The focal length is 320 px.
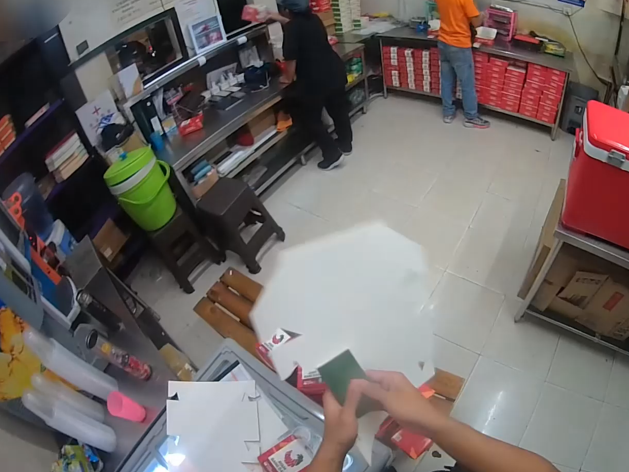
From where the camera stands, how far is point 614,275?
0.811m

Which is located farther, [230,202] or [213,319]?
[230,202]

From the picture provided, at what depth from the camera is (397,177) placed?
2.282 metres

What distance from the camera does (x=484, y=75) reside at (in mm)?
2287

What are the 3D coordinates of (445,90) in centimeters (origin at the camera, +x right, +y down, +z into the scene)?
(117.0, -135.0, 251.0)

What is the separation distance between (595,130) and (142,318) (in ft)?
7.385

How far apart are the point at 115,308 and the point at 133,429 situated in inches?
18.75

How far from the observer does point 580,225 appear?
775 millimetres

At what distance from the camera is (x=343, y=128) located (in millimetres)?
2543

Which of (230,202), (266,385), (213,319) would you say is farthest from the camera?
(230,202)

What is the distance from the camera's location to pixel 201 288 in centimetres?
213.2

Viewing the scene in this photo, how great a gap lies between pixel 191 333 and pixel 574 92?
12.391 feet

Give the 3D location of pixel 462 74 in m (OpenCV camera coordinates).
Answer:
(1.242, -1.423, 2.282)

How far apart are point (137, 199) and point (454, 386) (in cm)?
186.4

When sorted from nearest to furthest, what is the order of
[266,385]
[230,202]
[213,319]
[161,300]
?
[266,385] → [213,319] → [230,202] → [161,300]

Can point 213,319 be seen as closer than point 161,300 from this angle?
Yes

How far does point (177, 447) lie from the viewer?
2.242 feet

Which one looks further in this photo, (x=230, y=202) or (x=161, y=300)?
(x=161, y=300)

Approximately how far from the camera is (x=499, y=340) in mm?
1378

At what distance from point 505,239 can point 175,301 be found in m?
2.297

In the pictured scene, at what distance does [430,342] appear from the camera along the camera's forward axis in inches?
21.45

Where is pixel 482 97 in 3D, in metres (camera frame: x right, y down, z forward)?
(1.526, -1.303, 2.453)

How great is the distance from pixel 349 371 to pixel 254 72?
255.1cm
